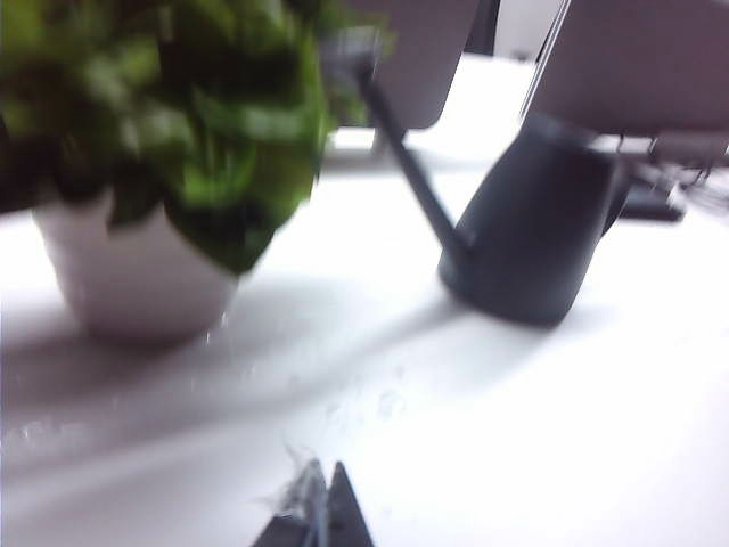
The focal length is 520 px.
Question: In the gripper's own frame, what's the up/down move from the current aim to the potted plant (m)? Digits only. Use signs: + is down.
Answer: -0.034

Question: From the tips of the fingers, how far forward along the approach axis is the potted plant (m)? Digits only.
Answer: 0.125

Question: How far from the tips of my gripper is the spout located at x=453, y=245 (m)? Digits only.
Answer: 0.383

Question: I need to center on the potted plant. Shift left or right?
Answer: left

